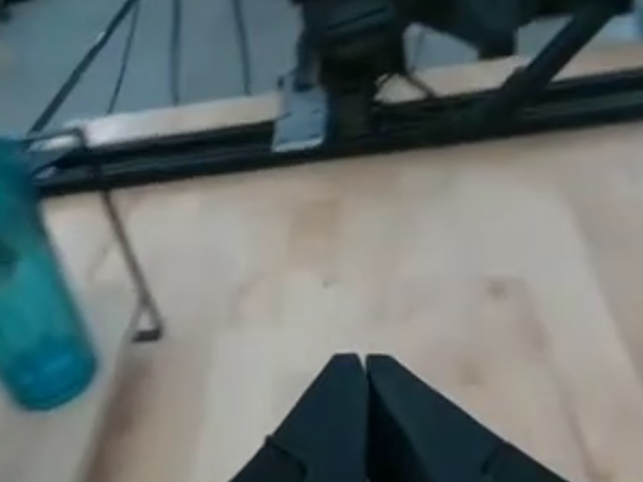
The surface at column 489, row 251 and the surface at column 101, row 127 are 20.5 in apart.
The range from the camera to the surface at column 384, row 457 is 3.4 in.
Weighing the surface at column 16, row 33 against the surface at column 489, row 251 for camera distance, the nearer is the surface at column 489, row 251.
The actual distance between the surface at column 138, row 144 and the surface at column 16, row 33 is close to 157.6 in.
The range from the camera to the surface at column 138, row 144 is 30.3 in.
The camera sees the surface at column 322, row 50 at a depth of 25.1 in.
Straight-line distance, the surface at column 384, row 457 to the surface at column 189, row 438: 15.3 in.
